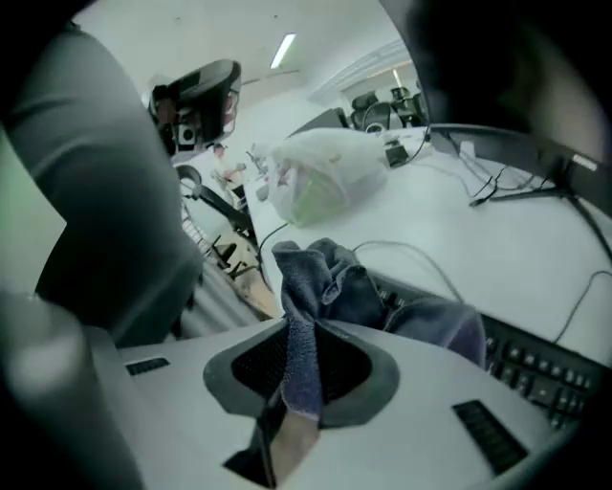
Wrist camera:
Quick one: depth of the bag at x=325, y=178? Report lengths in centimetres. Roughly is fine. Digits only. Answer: 27
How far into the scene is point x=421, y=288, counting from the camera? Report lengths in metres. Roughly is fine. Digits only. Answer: 0.14
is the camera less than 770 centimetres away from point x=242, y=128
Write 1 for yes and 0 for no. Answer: 1
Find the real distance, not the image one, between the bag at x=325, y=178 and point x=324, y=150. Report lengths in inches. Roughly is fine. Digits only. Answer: 2
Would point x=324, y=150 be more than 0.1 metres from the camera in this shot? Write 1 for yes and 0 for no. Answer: 1
